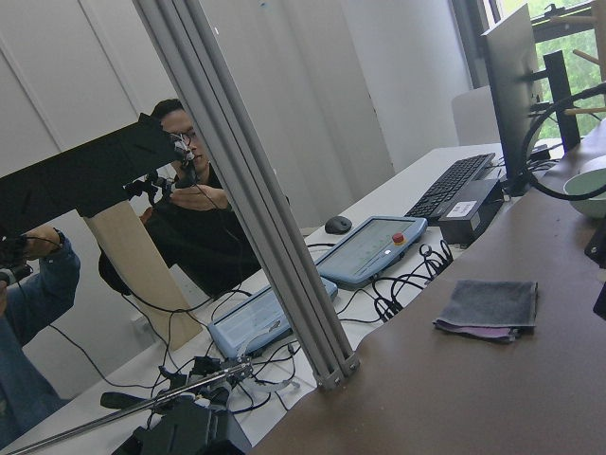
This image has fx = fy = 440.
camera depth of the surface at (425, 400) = 21.9 inches.
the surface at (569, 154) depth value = 41.6 inches.
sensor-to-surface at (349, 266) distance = 44.6 inches.
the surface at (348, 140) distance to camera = 104.5 inches.
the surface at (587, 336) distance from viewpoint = 21.7 inches.
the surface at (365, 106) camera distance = 96.5 inches.
